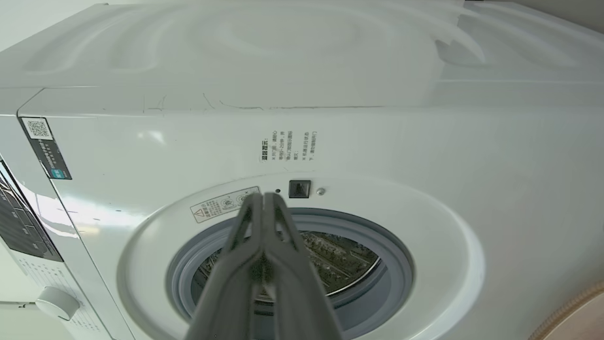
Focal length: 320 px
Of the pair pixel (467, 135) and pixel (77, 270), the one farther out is pixel (77, 270).
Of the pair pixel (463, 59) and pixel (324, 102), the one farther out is pixel (463, 59).
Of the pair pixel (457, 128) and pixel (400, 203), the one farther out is pixel (400, 203).
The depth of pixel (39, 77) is 11.2 inches.
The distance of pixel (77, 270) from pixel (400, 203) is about 15.5 inches.
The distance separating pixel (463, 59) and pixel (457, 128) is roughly 5.4 inches.
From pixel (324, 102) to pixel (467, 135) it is 5.0 inches.
